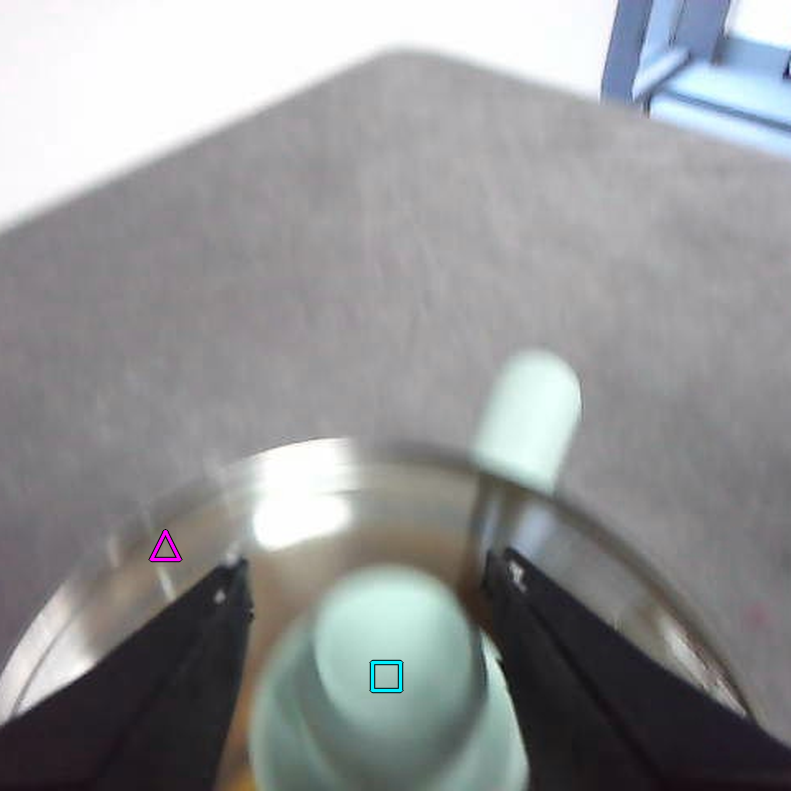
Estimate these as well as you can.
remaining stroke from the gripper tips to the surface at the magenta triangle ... 5.5 cm
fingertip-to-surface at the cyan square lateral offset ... 0.1 cm right
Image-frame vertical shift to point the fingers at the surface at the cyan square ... Down
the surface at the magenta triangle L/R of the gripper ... Left
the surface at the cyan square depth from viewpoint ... 11.8 cm
